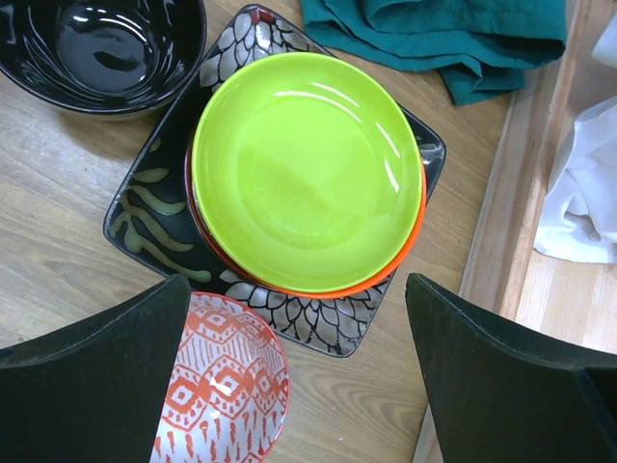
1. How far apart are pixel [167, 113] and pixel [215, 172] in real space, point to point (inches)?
2.2in
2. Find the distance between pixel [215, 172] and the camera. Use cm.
21.9cm
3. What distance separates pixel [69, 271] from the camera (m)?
0.239m
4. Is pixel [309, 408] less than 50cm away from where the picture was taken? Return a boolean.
true
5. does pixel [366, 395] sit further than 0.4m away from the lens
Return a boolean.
false
